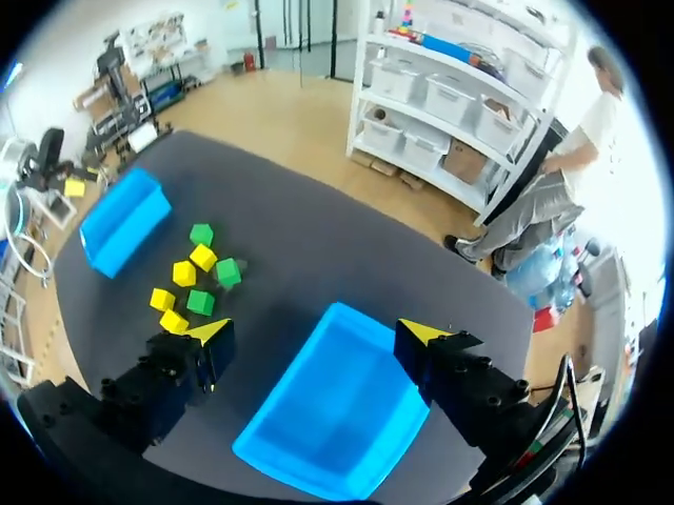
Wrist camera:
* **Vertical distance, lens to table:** 31.7 centimetres
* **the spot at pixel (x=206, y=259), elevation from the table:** 2.7 centimetres
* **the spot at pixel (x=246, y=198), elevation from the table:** 0.0 centimetres
